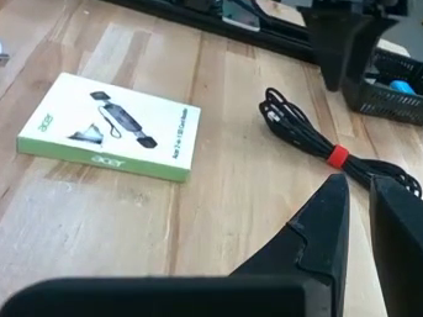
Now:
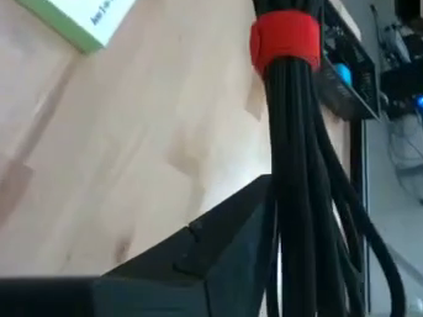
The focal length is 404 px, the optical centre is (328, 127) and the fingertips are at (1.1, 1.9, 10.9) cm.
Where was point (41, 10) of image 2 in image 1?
[139, 169]
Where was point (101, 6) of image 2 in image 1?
[176, 145]
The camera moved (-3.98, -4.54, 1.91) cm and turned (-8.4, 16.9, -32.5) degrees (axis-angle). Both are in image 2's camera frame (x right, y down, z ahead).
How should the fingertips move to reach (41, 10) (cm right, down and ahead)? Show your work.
In image 1: (139, 169)
Lens distortion: small
With the camera's turn undone = (139, 169) rotated by (8.4, -16.9, 32.5) degrees = (-6, -57)
Disparity in y = -57 - 10 = -67 px
Pixels from centre = -57 - 127 = -184 px
Depth = (focal length * move down - pixels from centre * move ahead) / disparity = (404 * (-4.54) - (-184) * 1.91) / (-67) = (-1834.16 - (-351.44)) / (-67) = -1482.72 / (-67) = 22.1 cm
Right of the camera ≈ -16.0 cm
Down from the camera ≈ -6.5 cm
Offset = (right, down, depth) - fingertips = (-16.0, -6.5, 22.1) - (1.1, 1.9, 10.9) = (-17.1, -8.4, 11.2) cm
If I closed now, would that point be between the fingertips? no
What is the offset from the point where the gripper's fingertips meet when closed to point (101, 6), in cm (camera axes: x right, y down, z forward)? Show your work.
In image 1: (176, 145)
Lens distortion: small
With the camera's turn undone = (176, 145) rotated by (8.4, -16.9, 32.5) degrees = (56, -53)
Disparity in y = -53 - 6 = -59 px
Pixels from centre = -53 - 127 = -180 px
Depth = (focal length * move down - pixels from centre * move ahead) / disparity = (404 * (-4.54) - (-180) * 1.91) / (-59) = (-1834.16 - (-343.8)) / (-59) = -1490.36 / (-59) = 25.3 cm
Right of the camera ≈ -14.4 cm
Down from the camera ≈ -7.6 cm
Offset = (right, down, depth) - fingertips = (-14.4, -7.6, 25.3) - (1.1, 1.9, 10.9) = (-15.5, -9.5, 14.4) cm
If I closed now, would that point be between the fingertips? no
